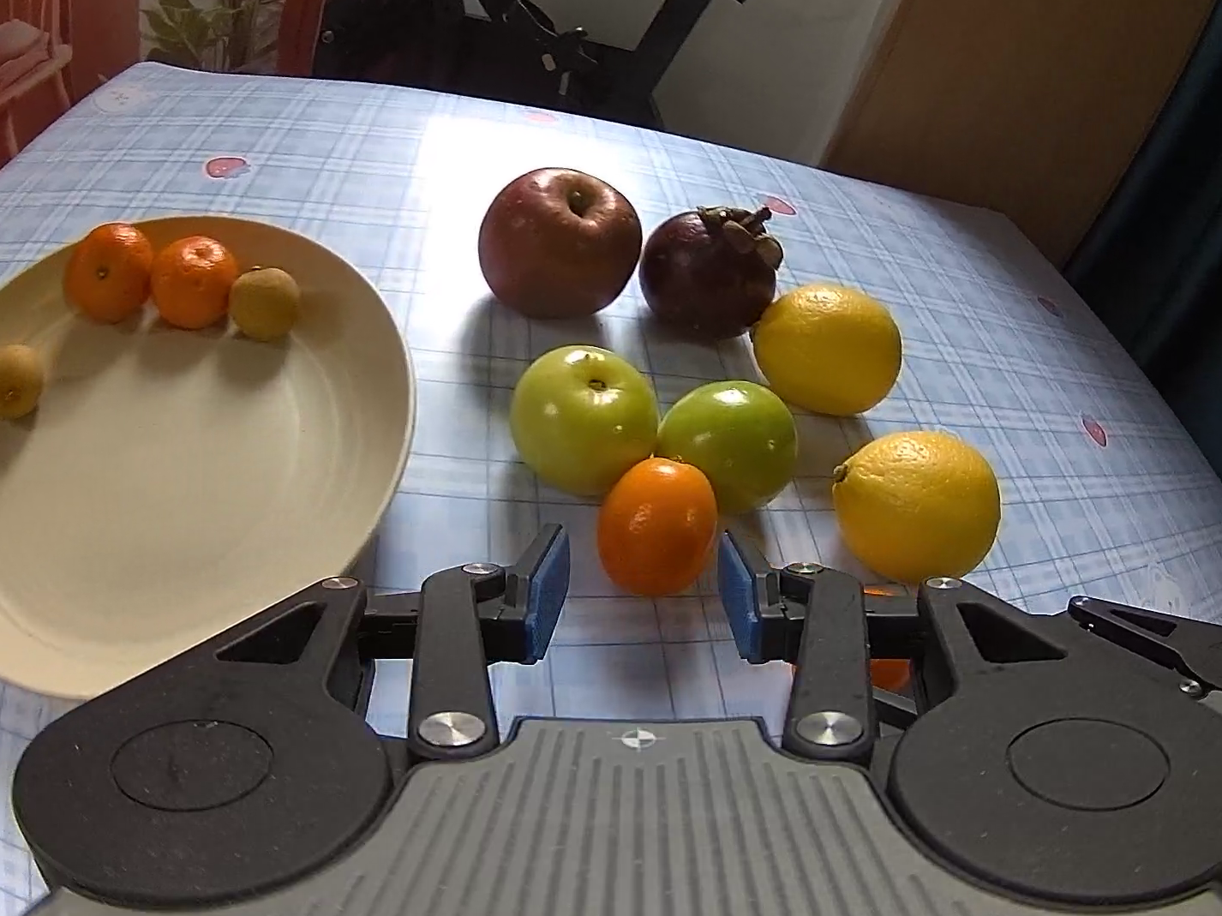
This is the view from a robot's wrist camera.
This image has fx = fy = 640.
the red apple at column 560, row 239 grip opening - 0.07 meters
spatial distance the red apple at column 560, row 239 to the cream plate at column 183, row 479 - 0.16 meters
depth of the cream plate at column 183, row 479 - 0.16 meters
